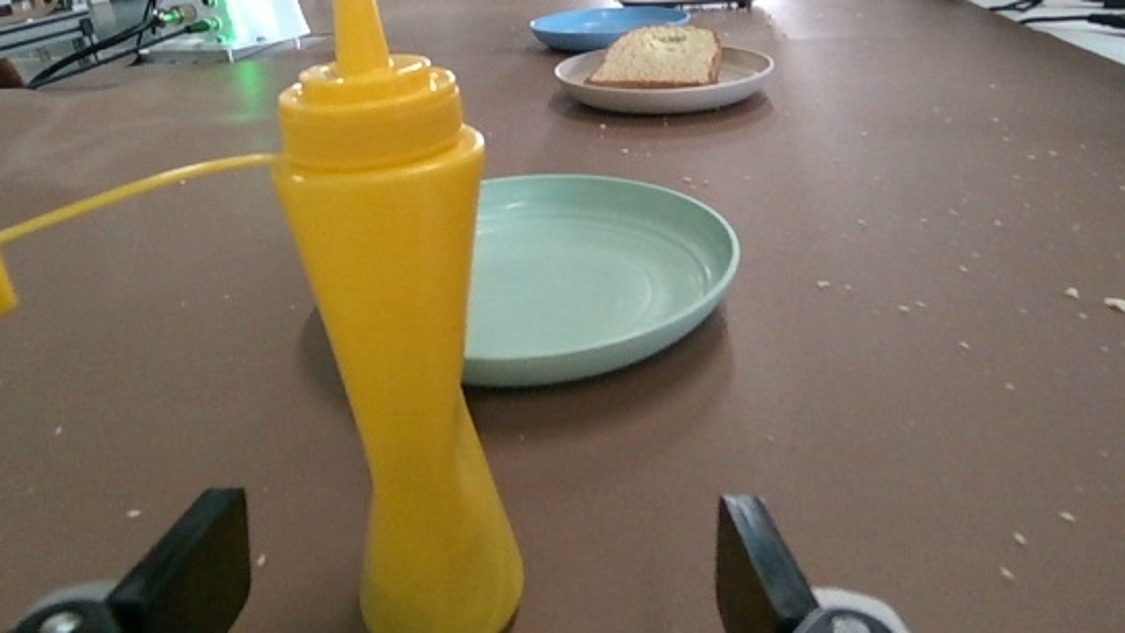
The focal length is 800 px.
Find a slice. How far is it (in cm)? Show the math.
Pixel: (654, 54)
Edge pixels: (604, 57), (720, 57)
Span in pixels = 720 - 604 = 116 px
True span ≈ 10.7 cm
Depth = focal length * true span / span in pixels = 800 * 10.7 / 116 = 73.8 cm
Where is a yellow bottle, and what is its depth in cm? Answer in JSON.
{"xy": [379, 168], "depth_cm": 15.8}
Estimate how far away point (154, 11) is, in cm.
103.9
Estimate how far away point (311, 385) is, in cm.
33.1
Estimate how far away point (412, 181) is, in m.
0.158
